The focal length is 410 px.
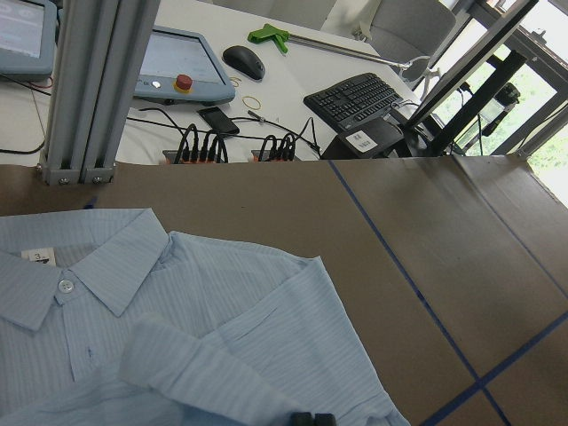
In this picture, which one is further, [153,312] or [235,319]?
[235,319]

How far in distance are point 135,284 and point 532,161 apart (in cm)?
105.9

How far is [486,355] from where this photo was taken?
0.51m

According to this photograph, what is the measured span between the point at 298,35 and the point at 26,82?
0.72 meters

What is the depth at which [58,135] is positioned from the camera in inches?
14.38

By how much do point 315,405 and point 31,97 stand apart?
1.840 ft

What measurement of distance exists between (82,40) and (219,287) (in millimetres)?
240

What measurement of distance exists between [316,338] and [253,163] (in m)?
0.24

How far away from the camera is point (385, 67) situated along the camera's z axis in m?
1.26

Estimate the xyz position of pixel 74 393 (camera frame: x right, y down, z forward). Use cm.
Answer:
(-14.6, 12.4, 28.6)

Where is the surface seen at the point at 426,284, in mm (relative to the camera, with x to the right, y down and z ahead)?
(187, 91, 545)

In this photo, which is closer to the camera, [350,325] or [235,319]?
[235,319]

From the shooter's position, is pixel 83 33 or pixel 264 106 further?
pixel 264 106

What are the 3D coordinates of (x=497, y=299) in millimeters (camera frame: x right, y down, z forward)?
(309, 122, 598)

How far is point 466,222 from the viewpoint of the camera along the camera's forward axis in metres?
0.70

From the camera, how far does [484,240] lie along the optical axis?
68.9 cm

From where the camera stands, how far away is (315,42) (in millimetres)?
1140

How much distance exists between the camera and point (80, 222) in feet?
1.22

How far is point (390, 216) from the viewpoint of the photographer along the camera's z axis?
60.7 centimetres

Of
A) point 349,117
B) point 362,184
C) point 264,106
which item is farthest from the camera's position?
point 349,117

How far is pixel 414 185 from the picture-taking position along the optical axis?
2.295 feet

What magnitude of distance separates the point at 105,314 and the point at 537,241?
767 millimetres

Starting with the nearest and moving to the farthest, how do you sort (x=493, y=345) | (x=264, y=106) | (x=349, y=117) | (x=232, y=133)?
(x=493, y=345)
(x=232, y=133)
(x=264, y=106)
(x=349, y=117)
